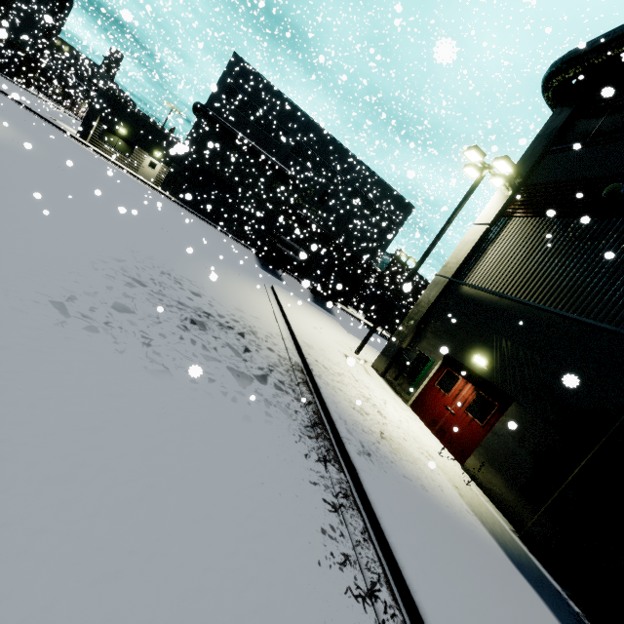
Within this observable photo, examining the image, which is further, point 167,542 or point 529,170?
point 529,170

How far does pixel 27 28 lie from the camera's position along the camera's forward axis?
4834 cm

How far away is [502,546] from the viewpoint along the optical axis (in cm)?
575

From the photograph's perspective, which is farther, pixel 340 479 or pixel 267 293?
pixel 267 293

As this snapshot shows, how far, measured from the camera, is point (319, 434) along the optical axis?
5793 mm

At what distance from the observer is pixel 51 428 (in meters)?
2.93

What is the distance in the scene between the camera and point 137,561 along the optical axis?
7.93 feet

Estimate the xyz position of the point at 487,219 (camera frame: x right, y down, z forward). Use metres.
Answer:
(6.98, -3.67, 12.44)

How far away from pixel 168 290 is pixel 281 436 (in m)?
5.10

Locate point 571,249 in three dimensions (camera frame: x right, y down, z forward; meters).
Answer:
(7.53, -1.82, 9.05)

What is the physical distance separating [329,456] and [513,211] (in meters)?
11.6

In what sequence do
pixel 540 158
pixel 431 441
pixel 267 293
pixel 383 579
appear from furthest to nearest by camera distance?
pixel 267 293 → pixel 540 158 → pixel 431 441 → pixel 383 579

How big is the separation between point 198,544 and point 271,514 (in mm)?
998

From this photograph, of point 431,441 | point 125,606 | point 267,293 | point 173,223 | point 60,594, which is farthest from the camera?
point 173,223

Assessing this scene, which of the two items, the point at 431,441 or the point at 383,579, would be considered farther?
the point at 431,441

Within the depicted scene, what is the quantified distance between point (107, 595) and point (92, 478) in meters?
0.95

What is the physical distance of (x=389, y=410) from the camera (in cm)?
935

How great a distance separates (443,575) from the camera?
3984mm

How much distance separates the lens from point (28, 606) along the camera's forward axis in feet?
6.14

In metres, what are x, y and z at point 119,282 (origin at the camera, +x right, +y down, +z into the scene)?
(-4.15, -0.64, 6.73)

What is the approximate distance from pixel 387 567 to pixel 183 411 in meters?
3.22

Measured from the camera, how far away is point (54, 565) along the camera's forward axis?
2.10 metres

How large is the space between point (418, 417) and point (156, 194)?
28.2 m
